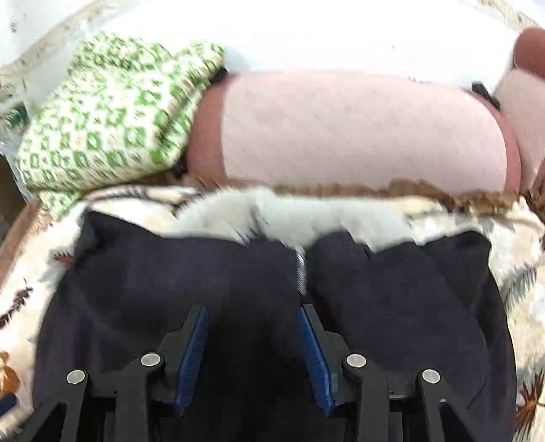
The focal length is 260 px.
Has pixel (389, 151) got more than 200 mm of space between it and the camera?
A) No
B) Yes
B
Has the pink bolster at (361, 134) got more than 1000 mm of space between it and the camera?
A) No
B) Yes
A
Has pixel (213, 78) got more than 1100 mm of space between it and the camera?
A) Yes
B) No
B
